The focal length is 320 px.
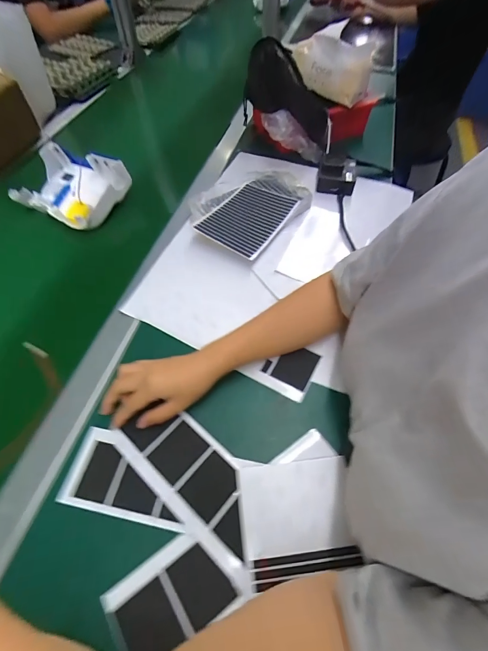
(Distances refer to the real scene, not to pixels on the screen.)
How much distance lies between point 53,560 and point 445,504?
358 mm

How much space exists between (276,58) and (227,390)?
2.103 ft

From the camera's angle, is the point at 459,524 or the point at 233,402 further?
the point at 233,402

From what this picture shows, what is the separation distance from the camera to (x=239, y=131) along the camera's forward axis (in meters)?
0.800

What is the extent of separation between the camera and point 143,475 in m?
0.356

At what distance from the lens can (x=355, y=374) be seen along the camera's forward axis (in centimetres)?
33.5

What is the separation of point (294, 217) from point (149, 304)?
0.998ft

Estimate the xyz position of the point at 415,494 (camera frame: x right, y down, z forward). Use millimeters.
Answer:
(120, 118, 226)

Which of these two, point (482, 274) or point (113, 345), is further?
point (113, 345)

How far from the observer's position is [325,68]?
0.664 metres

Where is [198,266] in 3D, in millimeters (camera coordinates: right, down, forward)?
(-71, -92, 502)

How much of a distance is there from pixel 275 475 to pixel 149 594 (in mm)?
159

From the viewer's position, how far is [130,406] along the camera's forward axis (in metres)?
0.374

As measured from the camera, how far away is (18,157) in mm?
708

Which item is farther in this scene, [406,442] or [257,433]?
[257,433]

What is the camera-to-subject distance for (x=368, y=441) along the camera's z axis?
29.3 cm

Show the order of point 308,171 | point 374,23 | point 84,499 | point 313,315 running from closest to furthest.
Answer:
point 84,499
point 313,315
point 308,171
point 374,23

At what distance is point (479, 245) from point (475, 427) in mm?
129

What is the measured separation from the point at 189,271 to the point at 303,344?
20.8 cm

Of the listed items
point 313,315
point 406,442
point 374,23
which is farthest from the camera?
point 374,23

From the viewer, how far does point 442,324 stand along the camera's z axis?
250 mm

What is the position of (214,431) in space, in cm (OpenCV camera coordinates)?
(-3.5, 12.6, 38.3)

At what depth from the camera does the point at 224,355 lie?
39.2 centimetres
